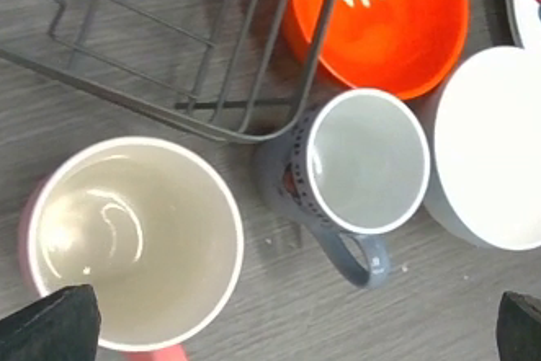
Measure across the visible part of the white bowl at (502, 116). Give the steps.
Actual size ≈ 11.6 cm
Opposite edges: (501, 48), (508, 249)
Size in the image = √((508 − 501)² + (249 − 48)²) = 201 px
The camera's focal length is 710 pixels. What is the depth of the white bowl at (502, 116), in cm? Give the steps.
Distance = focal length × actual size ÷ size in the image = 710 × 11.6 ÷ 201 = 41.0 cm
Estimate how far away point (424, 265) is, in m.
0.45
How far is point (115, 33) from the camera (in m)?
0.37
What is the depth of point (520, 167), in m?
0.43
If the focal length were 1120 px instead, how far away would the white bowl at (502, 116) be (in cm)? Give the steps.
Distance = focal length × actual size ÷ size in the image = 1120 × 11.6 ÷ 201 = 64.6 cm
